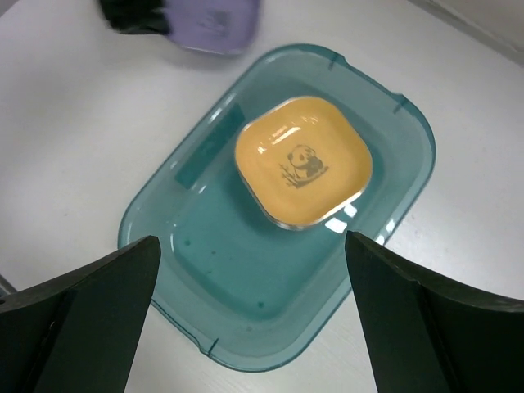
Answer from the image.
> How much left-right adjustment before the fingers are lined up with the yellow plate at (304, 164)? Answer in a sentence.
The left/right gap between the gripper fingers and the yellow plate at (304, 164) measures 5.9 cm right.
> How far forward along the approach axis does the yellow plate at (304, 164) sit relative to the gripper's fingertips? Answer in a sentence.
In the pointing direction, the distance still to close between the jaws and the yellow plate at (304, 164) is 21.8 cm.
